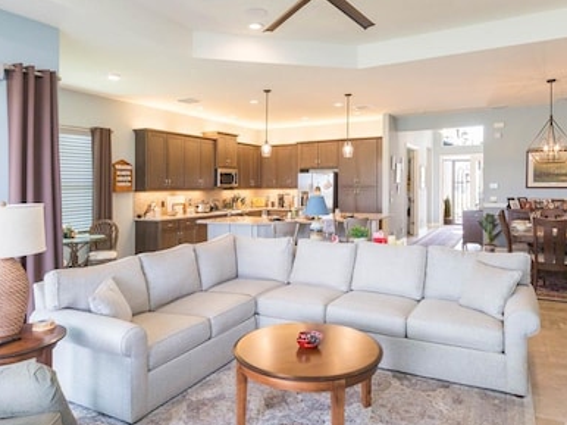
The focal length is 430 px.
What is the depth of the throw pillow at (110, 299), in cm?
280.5
